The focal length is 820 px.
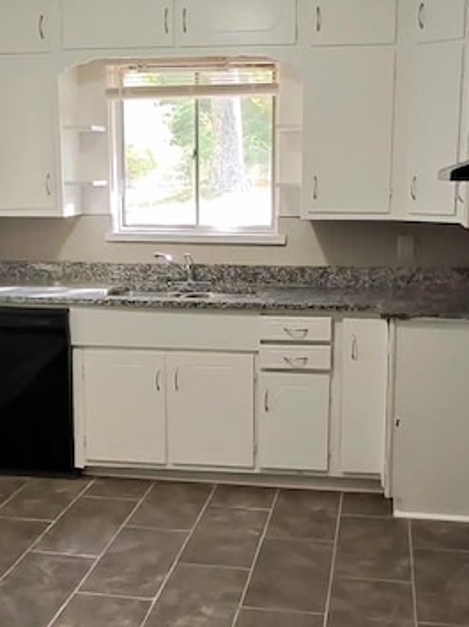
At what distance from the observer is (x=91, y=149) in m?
4.47

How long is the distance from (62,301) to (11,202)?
65cm

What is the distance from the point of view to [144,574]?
307 centimetres

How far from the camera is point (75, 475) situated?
13.4 ft

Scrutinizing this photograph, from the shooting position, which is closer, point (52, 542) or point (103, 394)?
point (52, 542)

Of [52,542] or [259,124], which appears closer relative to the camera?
[52,542]

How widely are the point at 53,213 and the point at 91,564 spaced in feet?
6.12

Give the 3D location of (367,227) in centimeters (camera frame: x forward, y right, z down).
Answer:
(424, 68, -44)

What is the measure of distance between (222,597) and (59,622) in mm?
575

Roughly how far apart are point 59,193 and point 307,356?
59.8 inches

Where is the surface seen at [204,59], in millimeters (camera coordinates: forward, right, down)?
(4242, -156, -1292)

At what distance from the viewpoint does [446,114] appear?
3.71 m

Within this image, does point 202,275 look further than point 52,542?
Yes

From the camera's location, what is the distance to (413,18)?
3.75 metres

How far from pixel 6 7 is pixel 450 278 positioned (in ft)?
8.44

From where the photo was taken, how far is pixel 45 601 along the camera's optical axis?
2872 millimetres

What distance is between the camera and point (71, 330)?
396cm

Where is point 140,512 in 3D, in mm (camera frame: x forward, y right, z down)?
(3664, -424, 899)

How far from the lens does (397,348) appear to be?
3.50 meters

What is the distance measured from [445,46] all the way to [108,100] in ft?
5.81

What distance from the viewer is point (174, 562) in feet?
10.4
